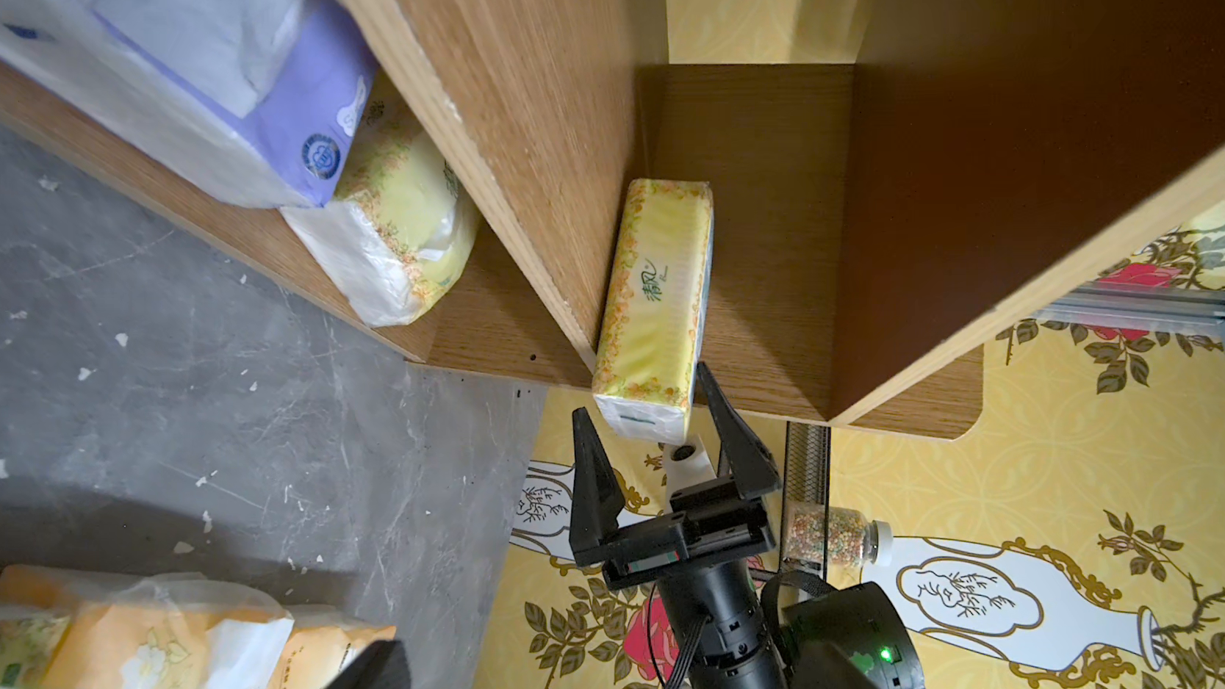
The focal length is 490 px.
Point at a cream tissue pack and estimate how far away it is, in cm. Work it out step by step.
Pixel: (656, 304)
Endpoints: (607, 300), (704, 316)
Apparent span = sqrt((704 - 607)**2 + (316 - 300)**2) = 98 px
Physical span ~ 5.2 cm
Depth = focal length * physical span / apparent span = 490 * 5.2 / 98 = 26.0 cm
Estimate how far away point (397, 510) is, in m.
0.41
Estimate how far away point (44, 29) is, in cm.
12.3
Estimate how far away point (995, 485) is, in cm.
67.7
